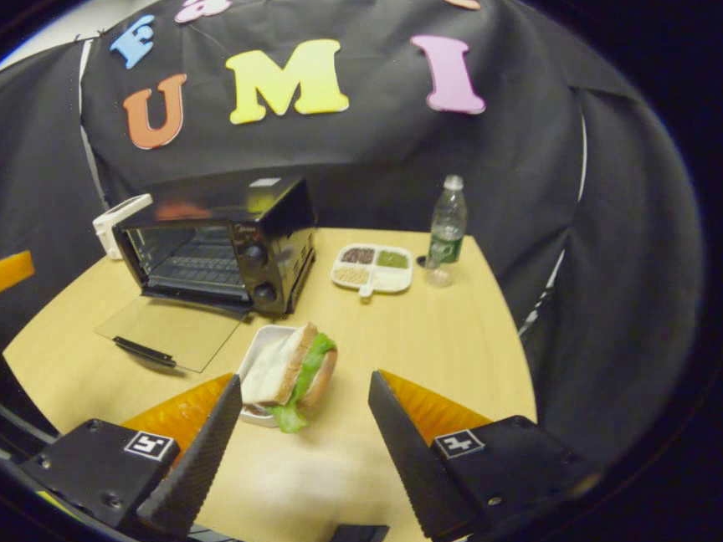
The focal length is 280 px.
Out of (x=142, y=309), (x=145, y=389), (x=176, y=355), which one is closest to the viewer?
(x=145, y=389)

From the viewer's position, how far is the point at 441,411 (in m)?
0.102

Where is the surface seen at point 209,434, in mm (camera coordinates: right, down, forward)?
(-54, 74, 73)

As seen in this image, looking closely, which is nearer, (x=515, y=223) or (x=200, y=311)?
(x=200, y=311)

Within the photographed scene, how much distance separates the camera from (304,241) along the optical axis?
51.9cm

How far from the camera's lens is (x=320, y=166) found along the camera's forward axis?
2.332 ft

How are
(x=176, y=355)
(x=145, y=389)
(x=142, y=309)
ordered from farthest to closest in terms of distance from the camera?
1. (x=142, y=309)
2. (x=176, y=355)
3. (x=145, y=389)

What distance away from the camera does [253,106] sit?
0.595m

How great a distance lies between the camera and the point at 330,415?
0.287m

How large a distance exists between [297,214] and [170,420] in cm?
44.9

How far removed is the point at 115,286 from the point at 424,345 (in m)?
0.765

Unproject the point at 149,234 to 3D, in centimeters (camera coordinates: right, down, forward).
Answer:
(-42.1, -8.8, 41.5)

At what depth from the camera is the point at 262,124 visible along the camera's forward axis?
0.632 meters

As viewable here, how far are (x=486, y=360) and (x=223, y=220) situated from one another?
460 millimetres

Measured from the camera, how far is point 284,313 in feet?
1.493

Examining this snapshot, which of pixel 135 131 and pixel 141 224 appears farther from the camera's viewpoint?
pixel 135 131

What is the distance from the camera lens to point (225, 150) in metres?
0.674

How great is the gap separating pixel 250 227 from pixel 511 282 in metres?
0.920

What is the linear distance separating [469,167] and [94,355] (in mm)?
1042

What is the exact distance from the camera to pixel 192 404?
8.9 centimetres

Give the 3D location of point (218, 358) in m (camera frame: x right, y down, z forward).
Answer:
(-0.211, 0.155, 0.349)

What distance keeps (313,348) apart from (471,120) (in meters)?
0.755

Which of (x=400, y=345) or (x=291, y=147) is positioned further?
(x=291, y=147)
